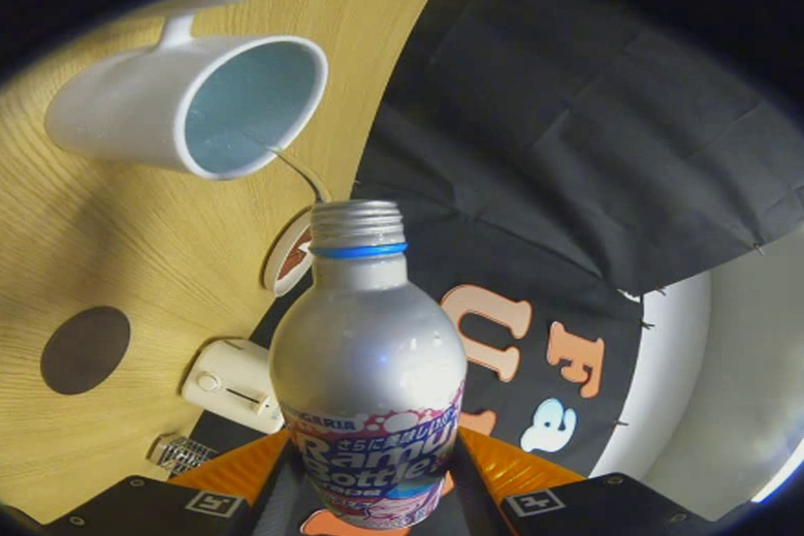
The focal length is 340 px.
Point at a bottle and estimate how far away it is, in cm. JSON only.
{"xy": [370, 366], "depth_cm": 8.9}
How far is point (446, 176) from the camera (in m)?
0.81
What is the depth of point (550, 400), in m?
0.86
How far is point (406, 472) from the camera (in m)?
0.11
